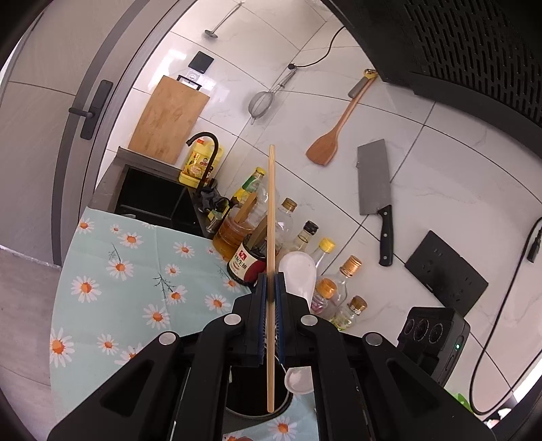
The estimated depth of pixel [122, 298] from the camera is 29.1 cm.
Seen from the camera, pixel [238, 130] lies at a depth of 96.5 cm.
The camera is separated from pixel [323, 263] by 48.5 cm.
